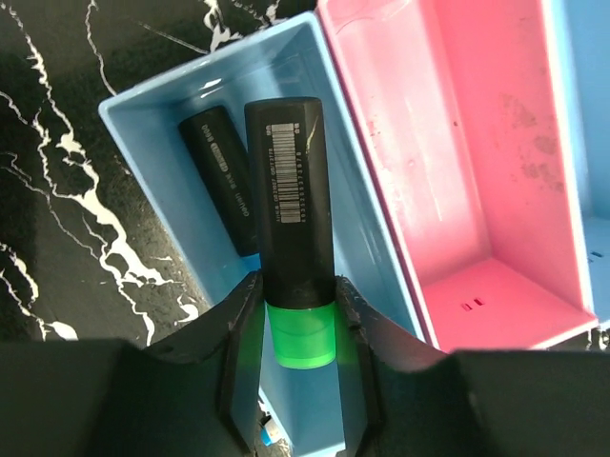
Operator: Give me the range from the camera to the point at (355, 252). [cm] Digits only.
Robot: 21.1
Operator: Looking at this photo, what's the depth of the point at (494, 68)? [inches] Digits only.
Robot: 6.3
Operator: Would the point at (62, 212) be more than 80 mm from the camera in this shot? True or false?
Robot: true
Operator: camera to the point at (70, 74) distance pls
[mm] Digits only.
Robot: 172
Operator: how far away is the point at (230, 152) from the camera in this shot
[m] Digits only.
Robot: 0.178
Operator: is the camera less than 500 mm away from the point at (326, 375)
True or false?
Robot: true
